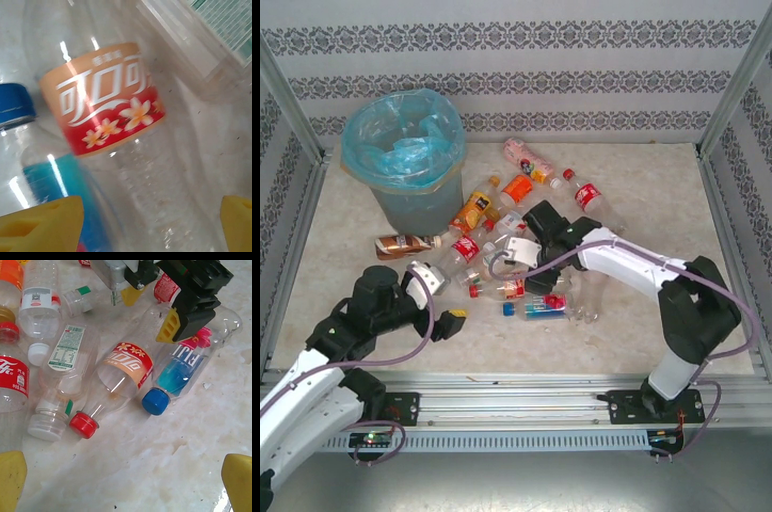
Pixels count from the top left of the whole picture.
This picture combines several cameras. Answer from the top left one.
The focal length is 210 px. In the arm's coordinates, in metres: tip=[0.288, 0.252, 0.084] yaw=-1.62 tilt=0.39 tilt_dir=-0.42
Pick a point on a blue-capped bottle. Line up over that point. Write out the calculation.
Blue-capped bottle: at (3, 107)
Where the gripper would land: (137, 164)
Offset right in the picture: about -0.075 m
Offset up in the picture: about 0.044 m
Picture right, in the arm's axes = (cos(yaw), sin(yaw)) = (cos(-1.62), sin(-1.62)) = (-0.049, -0.999)
Picture up, in the arm's axes = (-sin(yaw), cos(yaw)) = (0.999, -0.049)
Move = offset right * picture right + offset up * picture up = -0.075 * (-0.049, -0.999) + 0.044 * (0.999, -0.049) = (0.048, 0.073) m
Goal = tip + move = (0.288, 0.252) + (0.048, 0.073) = (0.336, 0.325) m
Distance to move = sqrt(0.048^2 + 0.073^2) = 0.087 m
Lined up to begin with (within 0.02 m)? 0.087 >= 0.02, so no
